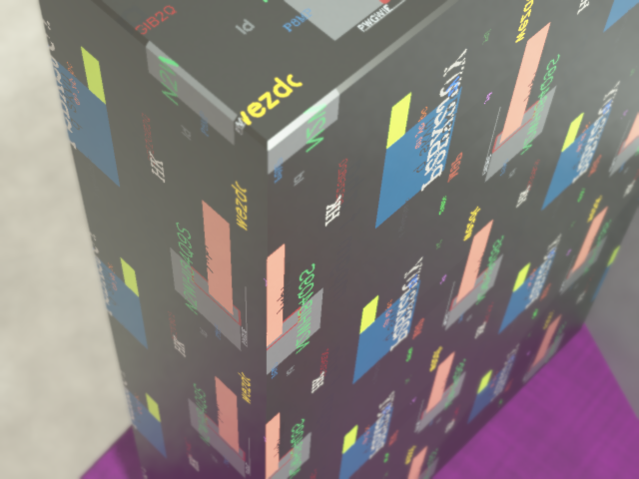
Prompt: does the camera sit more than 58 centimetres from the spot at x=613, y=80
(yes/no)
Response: No

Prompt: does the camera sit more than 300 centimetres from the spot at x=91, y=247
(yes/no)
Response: No

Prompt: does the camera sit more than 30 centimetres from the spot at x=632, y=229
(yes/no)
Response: Yes

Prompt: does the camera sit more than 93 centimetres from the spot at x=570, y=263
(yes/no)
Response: No

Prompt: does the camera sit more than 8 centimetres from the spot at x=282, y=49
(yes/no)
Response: Yes

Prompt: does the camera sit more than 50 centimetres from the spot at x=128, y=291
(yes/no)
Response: No

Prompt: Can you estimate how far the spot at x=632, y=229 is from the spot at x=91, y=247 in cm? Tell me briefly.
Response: Roughly 118.9 centimetres in a straight line.

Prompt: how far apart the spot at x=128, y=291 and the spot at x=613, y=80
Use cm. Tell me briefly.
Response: About 12.3 centimetres.

